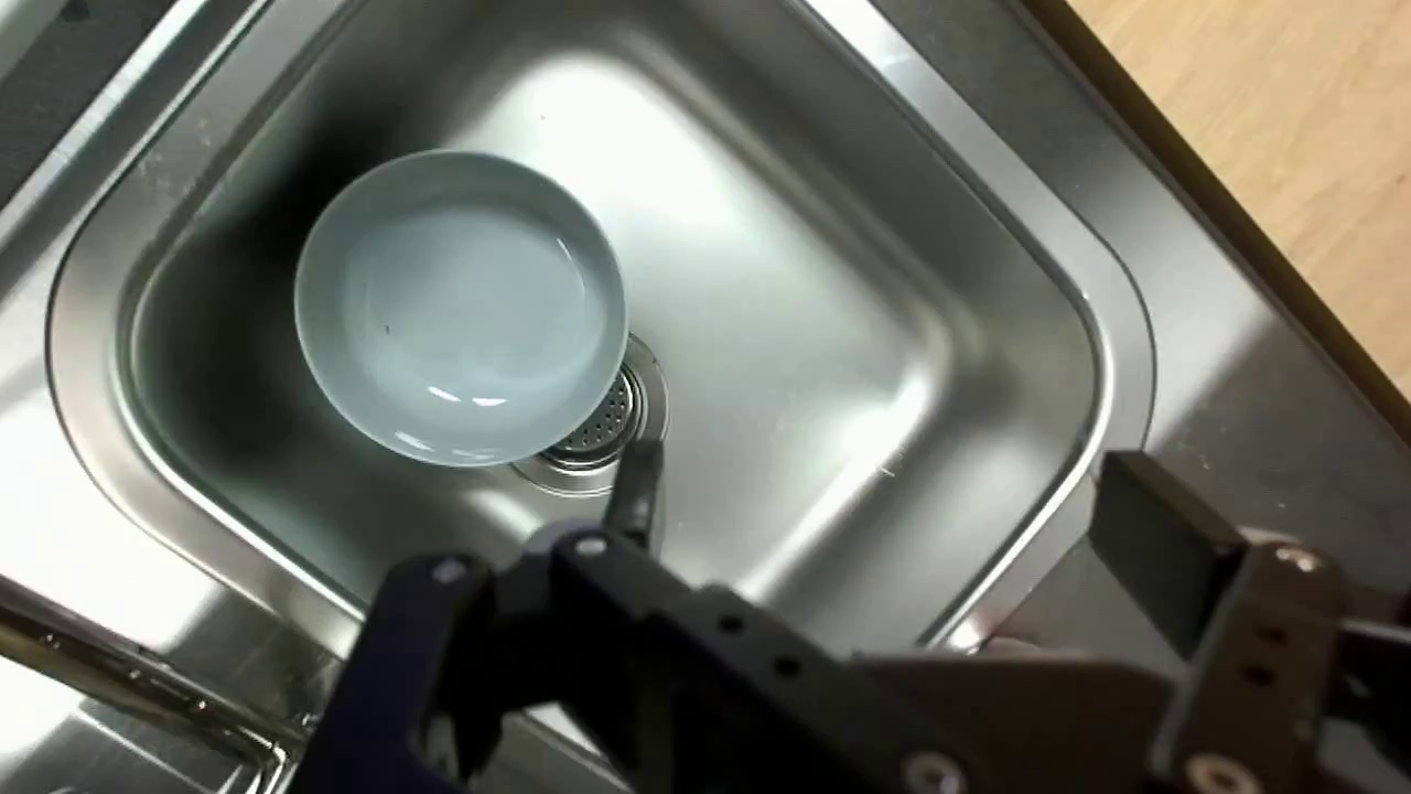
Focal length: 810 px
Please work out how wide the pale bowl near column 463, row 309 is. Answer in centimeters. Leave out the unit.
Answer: 18.2
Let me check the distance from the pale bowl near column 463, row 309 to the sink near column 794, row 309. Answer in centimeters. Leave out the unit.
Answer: 21.8
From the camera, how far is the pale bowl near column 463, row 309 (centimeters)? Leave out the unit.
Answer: 51.7
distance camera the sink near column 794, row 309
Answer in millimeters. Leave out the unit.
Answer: 551
